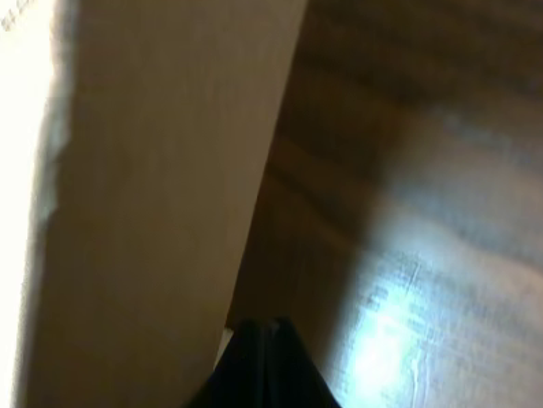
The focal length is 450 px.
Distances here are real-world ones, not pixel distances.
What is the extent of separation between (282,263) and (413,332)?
1.93 inches

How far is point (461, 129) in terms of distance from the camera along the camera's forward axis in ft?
0.390

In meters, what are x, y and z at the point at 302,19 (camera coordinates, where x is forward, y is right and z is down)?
(0.128, 0.009, -0.054)

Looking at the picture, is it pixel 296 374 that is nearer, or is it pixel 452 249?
pixel 296 374

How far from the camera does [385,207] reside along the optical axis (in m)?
0.136

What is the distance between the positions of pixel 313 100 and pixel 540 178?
0.213 feet

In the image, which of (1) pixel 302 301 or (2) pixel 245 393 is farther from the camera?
(1) pixel 302 301

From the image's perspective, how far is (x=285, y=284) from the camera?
0.163 metres

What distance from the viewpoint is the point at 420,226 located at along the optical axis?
0.133 meters

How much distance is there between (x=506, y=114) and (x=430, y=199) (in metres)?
0.030

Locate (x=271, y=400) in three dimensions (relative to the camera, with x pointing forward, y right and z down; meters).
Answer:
(0.067, 0.000, 0.029)

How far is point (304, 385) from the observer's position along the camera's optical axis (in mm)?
69

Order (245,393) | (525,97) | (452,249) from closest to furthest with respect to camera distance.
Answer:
(245,393), (525,97), (452,249)

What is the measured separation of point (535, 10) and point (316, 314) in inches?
4.45

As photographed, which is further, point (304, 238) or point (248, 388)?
point (304, 238)

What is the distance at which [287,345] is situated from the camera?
0.270ft

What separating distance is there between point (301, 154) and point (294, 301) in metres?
0.056

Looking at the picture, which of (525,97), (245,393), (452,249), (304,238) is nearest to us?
(245,393)

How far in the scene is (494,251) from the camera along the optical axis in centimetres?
12.6

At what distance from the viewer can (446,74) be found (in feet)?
0.381

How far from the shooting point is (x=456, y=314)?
138 millimetres

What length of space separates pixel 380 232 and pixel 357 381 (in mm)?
61

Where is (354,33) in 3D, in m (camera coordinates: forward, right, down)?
(0.122, 0.023, -0.048)
